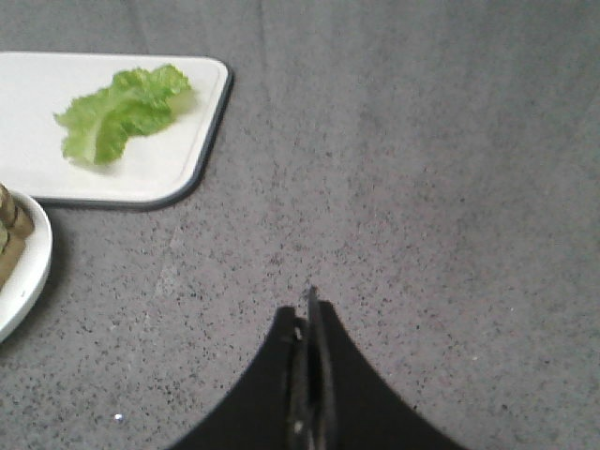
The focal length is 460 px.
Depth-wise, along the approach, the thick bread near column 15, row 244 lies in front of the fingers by 8.7 inches.
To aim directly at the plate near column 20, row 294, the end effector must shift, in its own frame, down.
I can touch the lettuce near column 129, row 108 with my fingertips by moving 6.6 inches to the left, 0.4 inches up and 14.0 inches forward.
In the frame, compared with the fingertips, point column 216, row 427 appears lower.
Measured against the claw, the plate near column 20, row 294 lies left.
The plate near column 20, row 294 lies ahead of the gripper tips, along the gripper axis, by 7.4 inches.
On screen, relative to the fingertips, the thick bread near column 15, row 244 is higher.
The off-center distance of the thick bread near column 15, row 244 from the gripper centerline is 8.5 inches to the left.
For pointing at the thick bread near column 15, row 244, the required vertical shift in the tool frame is down.
